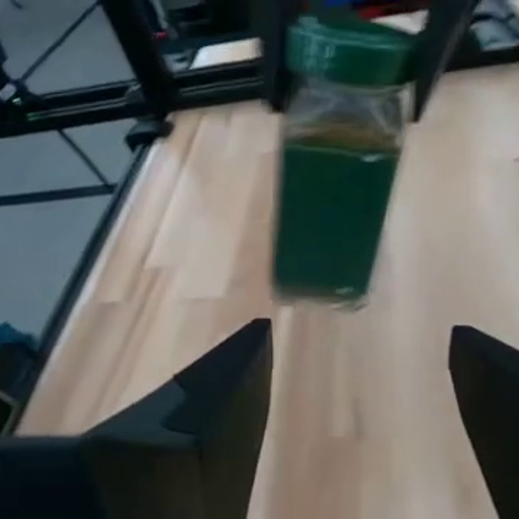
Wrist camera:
Operator: how far do I still have to push forward to be even with the jar located at 338,188
Use centimeters.
Robot: Approximately 6.8 cm.
Operator: I need to line up with the jar located at 338,188. How far sideways in centimeters?
Robot: Left 0.5 cm.
Operator: wrist view, how much up or down to line the jaws with the jar located at 338,188 in centimeters?
Robot: Up 2.2 cm.
